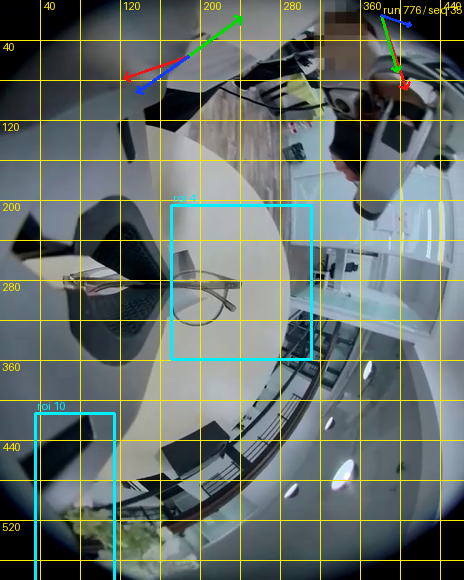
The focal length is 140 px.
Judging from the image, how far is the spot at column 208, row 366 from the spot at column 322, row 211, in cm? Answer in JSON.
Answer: {"answer_cm": 215.6}
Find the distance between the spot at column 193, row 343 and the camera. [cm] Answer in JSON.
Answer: {"answer_cm": 24.6}
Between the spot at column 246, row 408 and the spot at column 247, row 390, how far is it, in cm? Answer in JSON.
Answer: {"answer_cm": 14.0}
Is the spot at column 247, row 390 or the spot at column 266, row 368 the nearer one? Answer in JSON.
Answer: {"answer": "spot at column 247, row 390"}
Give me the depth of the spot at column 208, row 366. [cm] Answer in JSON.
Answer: {"answer_cm": 28.3}
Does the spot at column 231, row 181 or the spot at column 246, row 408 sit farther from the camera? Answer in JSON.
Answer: {"answer": "spot at column 246, row 408"}
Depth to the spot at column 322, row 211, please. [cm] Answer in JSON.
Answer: {"answer_cm": 154.9}
